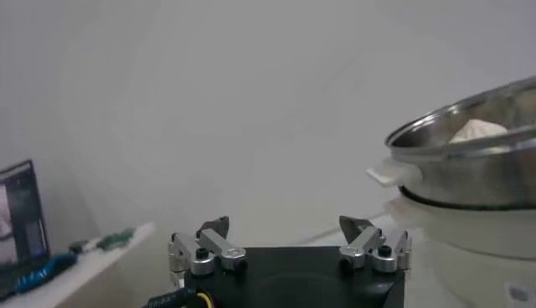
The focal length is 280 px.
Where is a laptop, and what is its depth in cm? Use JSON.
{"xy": [25, 254], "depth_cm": 62.3}
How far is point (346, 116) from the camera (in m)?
0.66
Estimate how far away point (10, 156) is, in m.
0.75
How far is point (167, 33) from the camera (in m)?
0.67
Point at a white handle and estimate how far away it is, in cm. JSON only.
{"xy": [394, 173], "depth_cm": 33.4}
